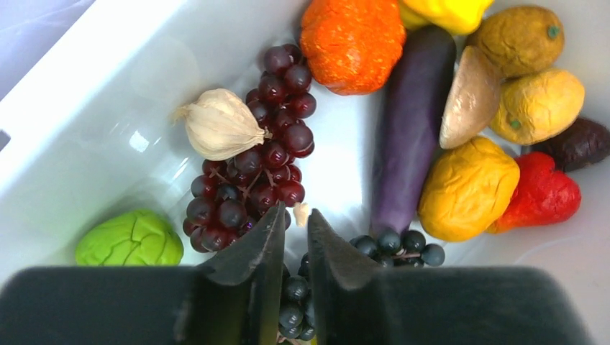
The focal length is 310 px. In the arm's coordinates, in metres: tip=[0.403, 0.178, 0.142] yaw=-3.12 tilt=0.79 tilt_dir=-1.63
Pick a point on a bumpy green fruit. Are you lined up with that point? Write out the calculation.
Bumpy green fruit: pixel (134, 240)
Where the gripper would land, going straight down: (288, 191)
Error right in the image ≈ -0.109 m
Error up in the image ≈ -0.033 m
Image right, in the arm's axes = (cos(yaw), sin(yaw)) = (cos(-3.12), sin(-3.12)) = (-1.000, -0.022)
Image up, in the arm's axes = (-sin(yaw), cos(yaw)) = (0.022, -1.000)
Move = error right × image right + error up × image up = -0.109 × (-1.000, -0.022) + (-0.033) × (0.022, -1.000) = (0.108, 0.035) m
Goal = tip + move = (0.403, 0.178) + (0.108, 0.035) = (0.511, 0.213) m
Length of the move = √(0.108² + 0.035²) = 0.114 m
Lined up (within 0.02 m)? 0.114 ≥ 0.02, so no
